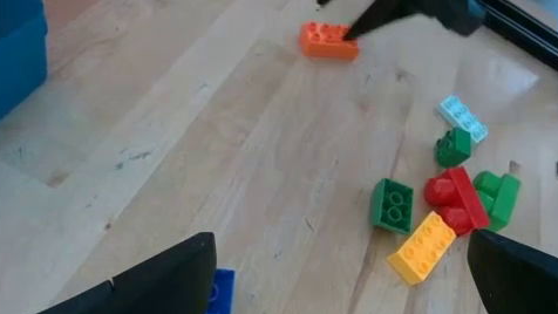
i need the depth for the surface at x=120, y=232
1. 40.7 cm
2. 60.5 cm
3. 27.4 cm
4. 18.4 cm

3

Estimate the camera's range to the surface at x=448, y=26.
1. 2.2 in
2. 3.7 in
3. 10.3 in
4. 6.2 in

3

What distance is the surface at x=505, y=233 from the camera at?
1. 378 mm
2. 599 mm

1

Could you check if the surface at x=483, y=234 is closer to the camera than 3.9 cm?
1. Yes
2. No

2

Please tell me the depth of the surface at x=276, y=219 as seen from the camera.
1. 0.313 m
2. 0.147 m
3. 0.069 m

1

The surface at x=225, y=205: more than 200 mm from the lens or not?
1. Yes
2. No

1

